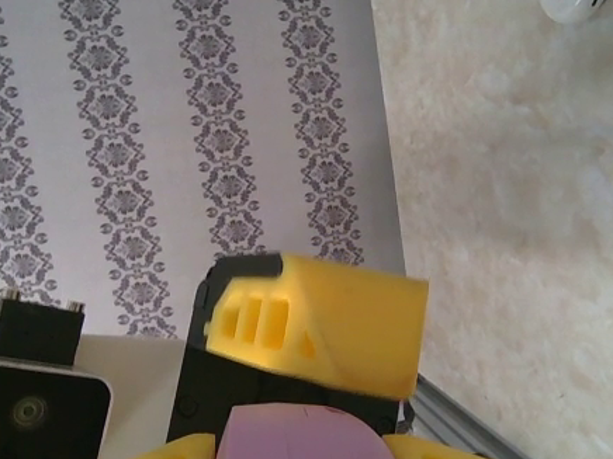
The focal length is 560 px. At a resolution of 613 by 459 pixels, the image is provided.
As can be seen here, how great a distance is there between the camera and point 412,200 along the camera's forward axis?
659mm

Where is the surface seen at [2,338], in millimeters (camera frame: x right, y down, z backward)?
(-83, 30, -149)

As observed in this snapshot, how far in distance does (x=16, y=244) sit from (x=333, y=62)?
0.47 metres

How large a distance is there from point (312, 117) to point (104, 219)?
0.995 ft

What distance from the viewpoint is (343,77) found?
0.76m

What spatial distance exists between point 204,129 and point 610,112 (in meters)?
0.51

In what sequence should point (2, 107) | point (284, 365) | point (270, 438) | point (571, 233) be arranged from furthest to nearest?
point (2, 107) → point (571, 233) → point (284, 365) → point (270, 438)

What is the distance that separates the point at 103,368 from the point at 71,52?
62.7 cm

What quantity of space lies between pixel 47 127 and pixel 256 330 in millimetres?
660

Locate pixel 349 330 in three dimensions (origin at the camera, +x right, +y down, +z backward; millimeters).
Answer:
(8, 20, -106)

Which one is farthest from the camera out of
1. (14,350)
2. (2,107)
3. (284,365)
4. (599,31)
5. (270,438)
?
(2,107)

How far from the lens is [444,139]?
54.9 cm

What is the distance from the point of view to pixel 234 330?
13.5 cm

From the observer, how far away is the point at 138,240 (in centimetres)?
71.5

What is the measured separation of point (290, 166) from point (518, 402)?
41.4cm

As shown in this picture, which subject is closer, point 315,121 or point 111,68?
point 111,68

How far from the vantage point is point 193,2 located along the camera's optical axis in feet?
2.34

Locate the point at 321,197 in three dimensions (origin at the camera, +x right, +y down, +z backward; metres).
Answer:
(0.020, -0.044, -0.760)

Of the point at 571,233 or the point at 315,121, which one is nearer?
the point at 571,233

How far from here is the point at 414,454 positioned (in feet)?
0.27

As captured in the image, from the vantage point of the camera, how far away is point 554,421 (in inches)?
17.02

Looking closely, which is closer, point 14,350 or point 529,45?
point 14,350

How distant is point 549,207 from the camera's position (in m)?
0.40
